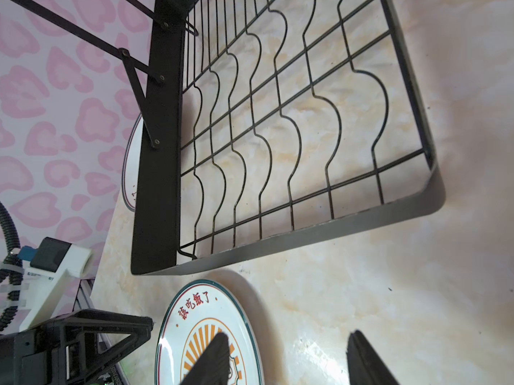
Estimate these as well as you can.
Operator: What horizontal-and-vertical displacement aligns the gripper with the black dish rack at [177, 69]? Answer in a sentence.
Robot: Slide 16.3 centimetres left and 10.0 centimetres up.
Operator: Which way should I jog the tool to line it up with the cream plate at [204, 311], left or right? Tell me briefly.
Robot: Looks like left.
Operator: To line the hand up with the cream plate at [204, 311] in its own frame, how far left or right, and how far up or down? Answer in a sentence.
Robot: It's 9.6 centimetres left and 14.1 centimetres down in the gripper's frame.
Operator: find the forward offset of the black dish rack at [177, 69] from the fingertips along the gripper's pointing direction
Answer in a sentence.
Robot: I'd say 34.7 centimetres.
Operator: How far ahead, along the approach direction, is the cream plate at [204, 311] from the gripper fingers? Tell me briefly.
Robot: About 14.1 centimetres along the axis.
